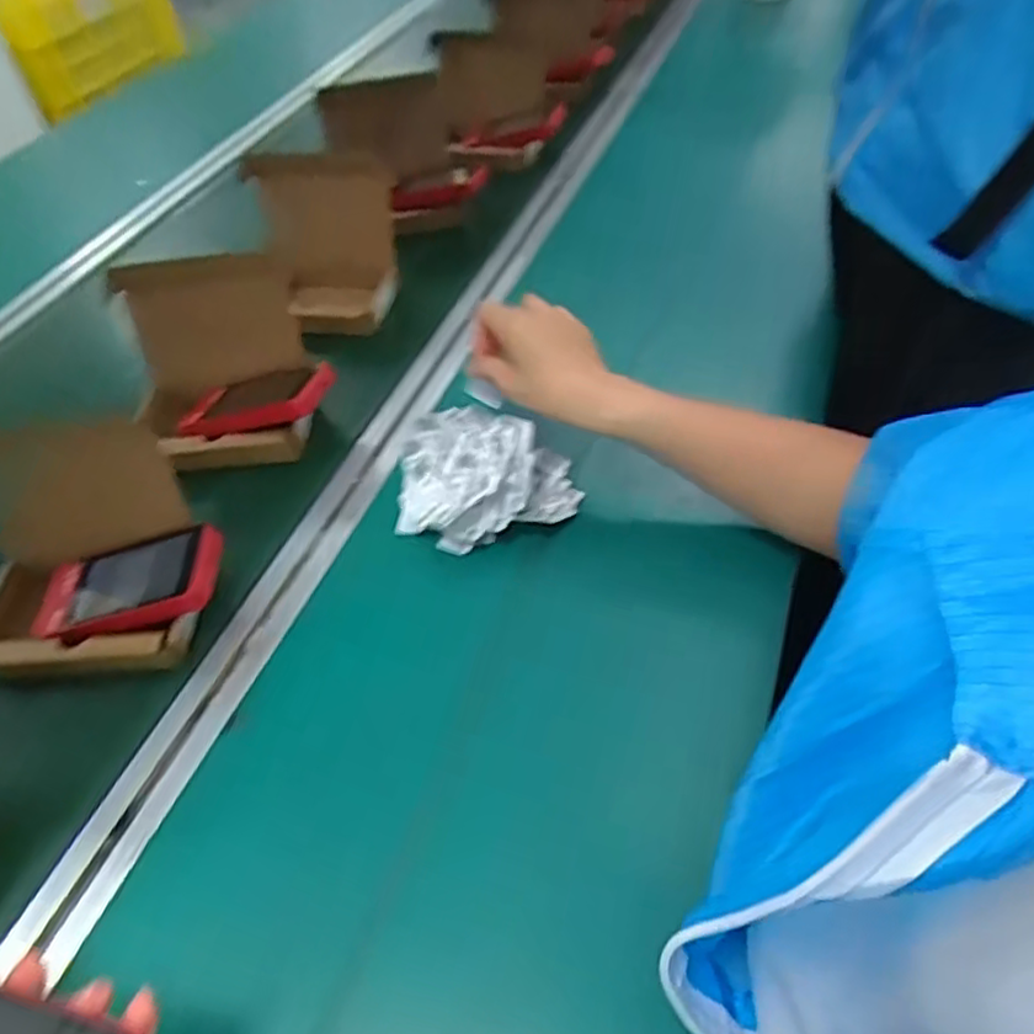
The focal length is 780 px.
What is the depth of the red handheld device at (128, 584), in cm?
51.6
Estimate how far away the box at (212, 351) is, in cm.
63.1
